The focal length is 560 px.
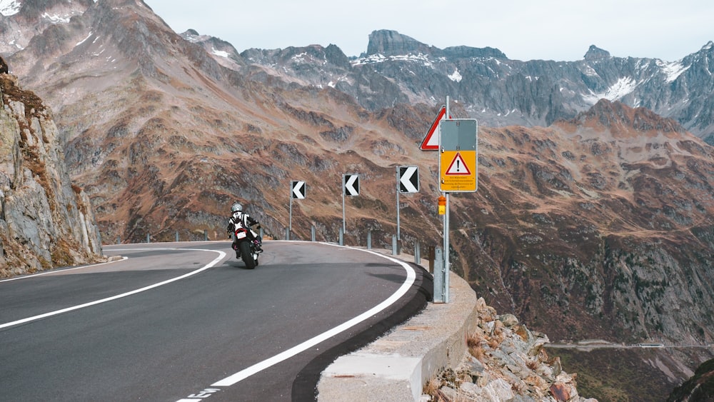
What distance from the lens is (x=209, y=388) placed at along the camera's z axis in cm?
496

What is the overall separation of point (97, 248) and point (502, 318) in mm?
20529

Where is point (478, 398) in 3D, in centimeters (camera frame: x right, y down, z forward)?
(137, 223, 627)

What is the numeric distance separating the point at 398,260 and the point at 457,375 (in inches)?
432

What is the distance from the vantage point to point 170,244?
33.4m

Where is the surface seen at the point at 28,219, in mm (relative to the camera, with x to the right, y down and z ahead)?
(-11338, 642, 19219)

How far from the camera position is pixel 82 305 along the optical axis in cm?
929

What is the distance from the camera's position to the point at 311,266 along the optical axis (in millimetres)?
15789

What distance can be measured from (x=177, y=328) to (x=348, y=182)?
18718 mm

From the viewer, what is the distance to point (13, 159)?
20.6 meters

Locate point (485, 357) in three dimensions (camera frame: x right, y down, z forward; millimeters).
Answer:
(2042, 2491, 8859)

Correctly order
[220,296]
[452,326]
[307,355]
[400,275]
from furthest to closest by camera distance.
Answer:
[400,275], [220,296], [452,326], [307,355]

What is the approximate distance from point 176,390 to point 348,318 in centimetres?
341

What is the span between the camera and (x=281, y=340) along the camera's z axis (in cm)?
675

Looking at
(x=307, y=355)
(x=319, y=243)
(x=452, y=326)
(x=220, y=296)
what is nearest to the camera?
(x=307, y=355)

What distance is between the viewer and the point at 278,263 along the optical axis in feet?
56.2

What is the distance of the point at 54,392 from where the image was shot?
492 centimetres

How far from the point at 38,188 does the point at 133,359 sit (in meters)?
18.6

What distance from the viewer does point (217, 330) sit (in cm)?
739

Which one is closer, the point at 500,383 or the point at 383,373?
the point at 383,373

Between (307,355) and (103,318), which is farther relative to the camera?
(103,318)

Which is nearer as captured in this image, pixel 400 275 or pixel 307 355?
pixel 307 355

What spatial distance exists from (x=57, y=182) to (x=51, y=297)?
16493 mm
